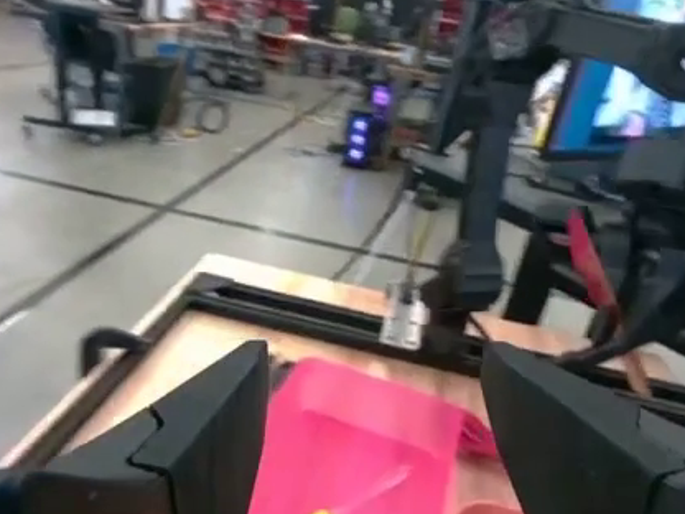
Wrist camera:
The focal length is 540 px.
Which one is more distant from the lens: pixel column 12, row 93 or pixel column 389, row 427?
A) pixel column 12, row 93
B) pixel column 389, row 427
A

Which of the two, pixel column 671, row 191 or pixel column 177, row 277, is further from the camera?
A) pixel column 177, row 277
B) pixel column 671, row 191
A

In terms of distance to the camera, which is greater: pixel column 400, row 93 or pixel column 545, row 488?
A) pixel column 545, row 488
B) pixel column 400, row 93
B

